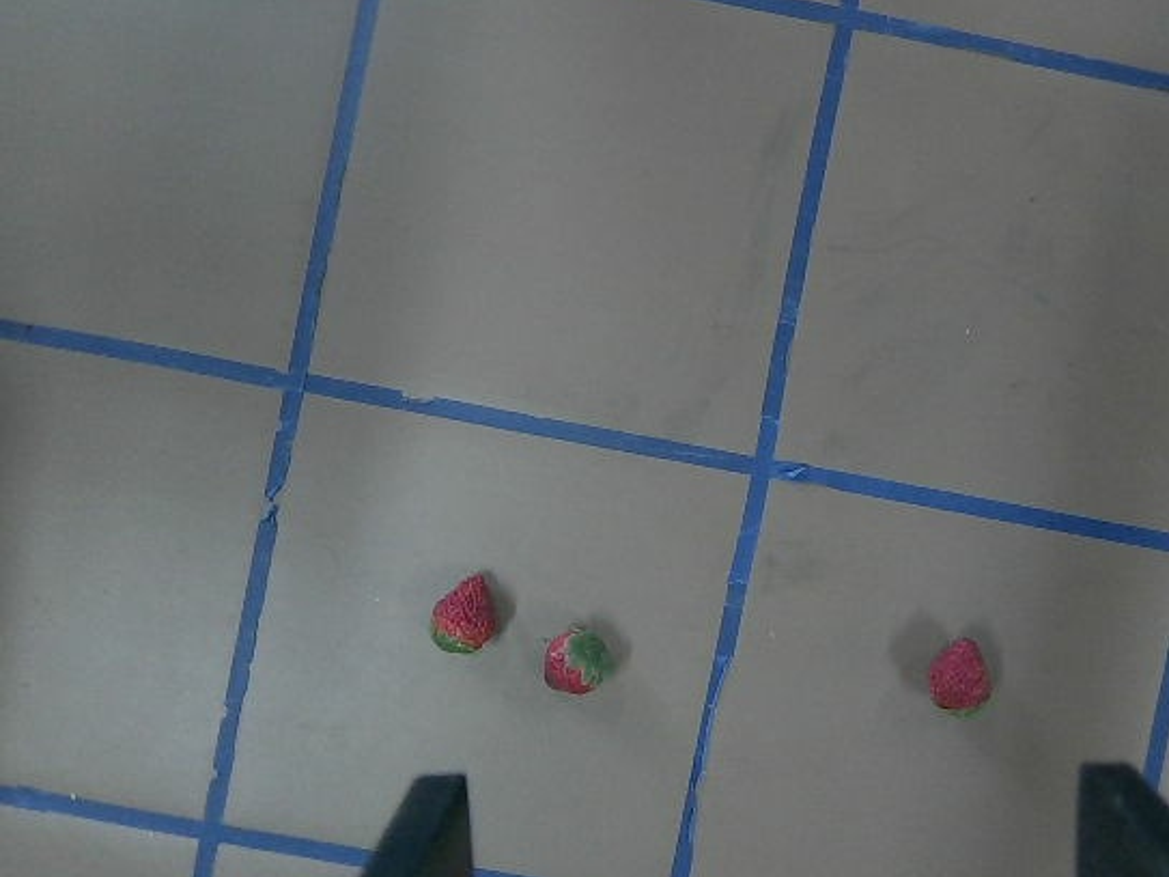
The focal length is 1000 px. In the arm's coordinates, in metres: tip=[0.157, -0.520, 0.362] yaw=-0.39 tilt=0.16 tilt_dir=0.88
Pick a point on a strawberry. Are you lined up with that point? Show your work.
Strawberry: pixel (461, 621)
Spot straight below the gripper: (692, 575)
Error right in the picture ≈ -0.116 m
Error up in the picture ≈ -0.018 m
Picture right, in the arm's axes = (cos(yaw), sin(yaw)) = (cos(-0.39), sin(-0.39)) = (0.925, -0.380)
Picture up, in the arm's axes = (-sin(yaw), cos(yaw)) = (0.380, 0.925)
Move = error right · picture right + error up · picture up = -0.116 · (0.925, -0.380) + (-0.018) · (0.380, 0.925) = (-0.114, 0.027) m
Target = tip + move = (0.157, -0.520) + (-0.114, 0.027) = (0.043, -0.493) m
Distance to move = √((-0.114)² + 0.027²) = 0.117 m
Lined up (within 0.02 m)? 0.117 ≥ 0.02, so no
